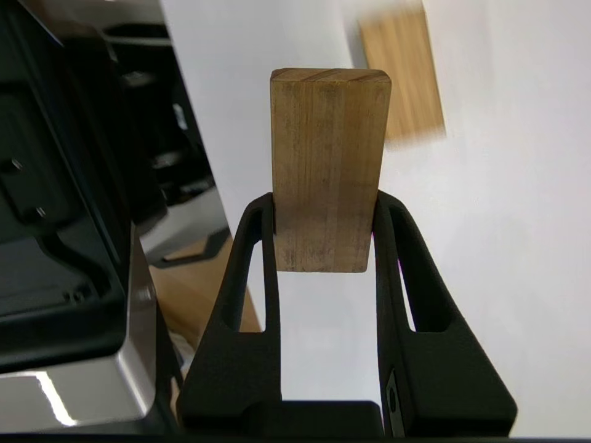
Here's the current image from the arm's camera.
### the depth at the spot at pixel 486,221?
Approx. 11.7 inches.

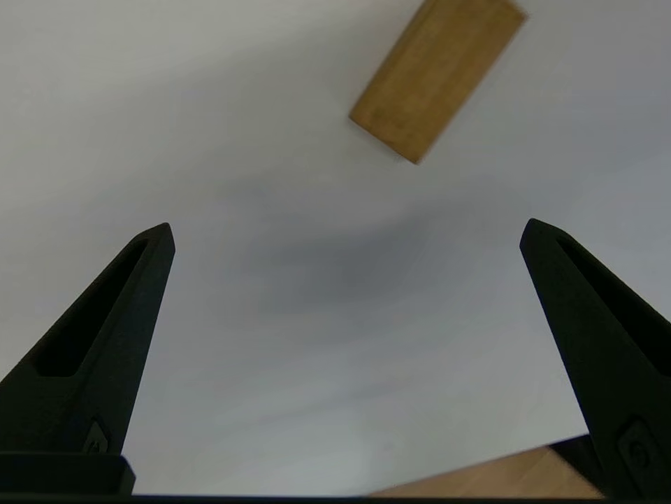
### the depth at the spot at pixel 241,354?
Approx. 10.7 inches.

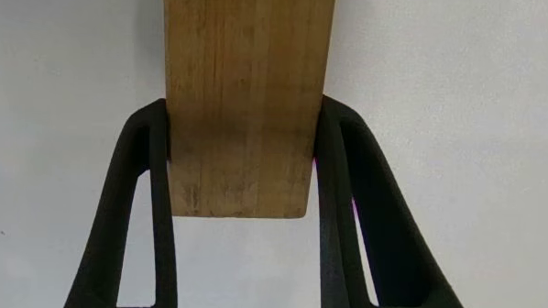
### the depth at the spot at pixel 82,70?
Approx. 6.5 inches.

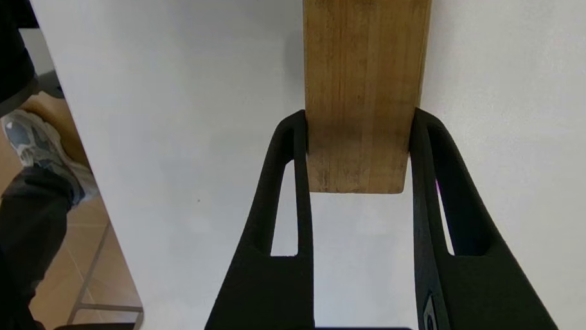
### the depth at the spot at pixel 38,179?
Approx. 42.8 inches.

